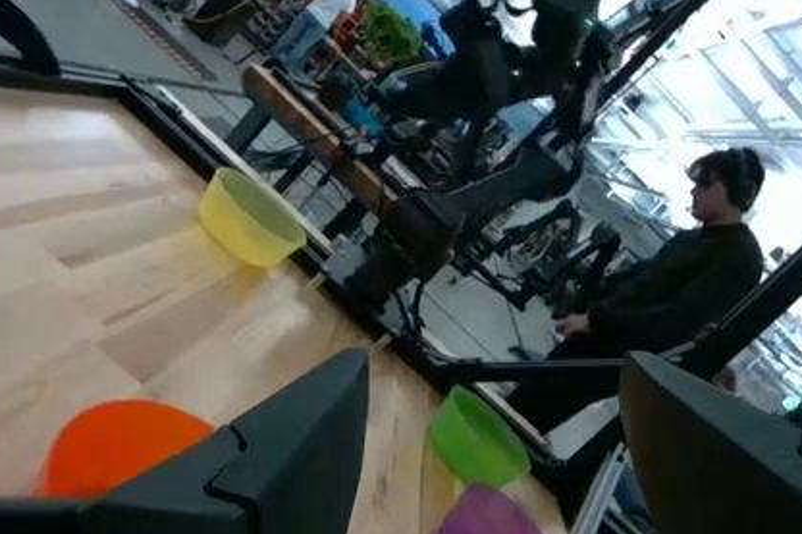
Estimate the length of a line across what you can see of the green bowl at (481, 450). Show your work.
True size ~ 10.7 cm
Edge pixels: (440, 407), (512, 479)
Size in pixels = sqrt((512 - 440)**2 + (479 - 407)**2) = 102 px
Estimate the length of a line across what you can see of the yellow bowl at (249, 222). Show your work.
True size ~ 10.5 cm
Edge pixels: (206, 190), (293, 251)
Size in pixels = sqrt((293 - 206)**2 + (251 - 190)**2) = 106 px
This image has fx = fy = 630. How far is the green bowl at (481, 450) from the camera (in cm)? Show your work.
Distance from the camera = focal length * true size / size in pixels = 630 * 10.7 / 102 = 66.1 cm
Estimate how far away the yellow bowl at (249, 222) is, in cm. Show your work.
Distance from the camera = focal length * true size / size in pixels = 630 * 10.5 / 106 = 62.4 cm
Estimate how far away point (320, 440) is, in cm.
7.9
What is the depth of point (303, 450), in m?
0.073
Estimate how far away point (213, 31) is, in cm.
481.0
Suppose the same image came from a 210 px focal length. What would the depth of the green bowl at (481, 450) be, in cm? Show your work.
Distance from the camera = focal length * true size / size in pixels = 210 * 10.7 / 102 = 22.0 cm
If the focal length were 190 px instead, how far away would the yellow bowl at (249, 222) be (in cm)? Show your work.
Distance from the camera = focal length * true size / size in pixels = 190 * 10.5 / 106 = 18.8 cm
